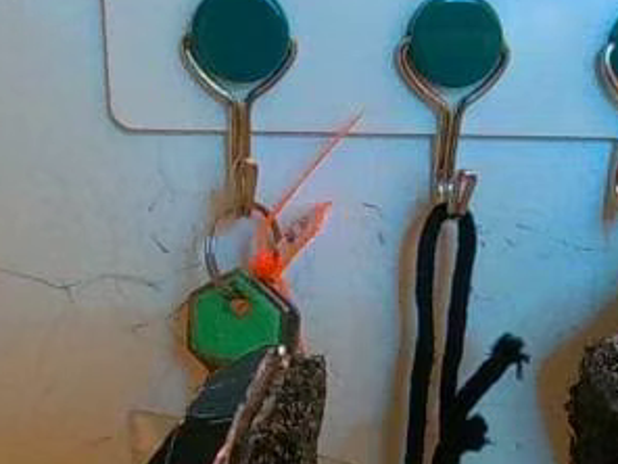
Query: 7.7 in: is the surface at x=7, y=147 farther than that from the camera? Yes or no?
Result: no
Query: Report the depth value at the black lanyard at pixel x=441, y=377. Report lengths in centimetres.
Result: 14.7 cm
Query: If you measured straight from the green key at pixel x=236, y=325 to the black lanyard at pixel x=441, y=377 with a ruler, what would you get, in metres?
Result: 0.038 m
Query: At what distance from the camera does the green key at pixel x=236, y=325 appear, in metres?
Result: 0.134 m
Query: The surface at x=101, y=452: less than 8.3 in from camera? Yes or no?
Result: yes
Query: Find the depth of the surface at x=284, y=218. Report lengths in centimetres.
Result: 14.0 cm
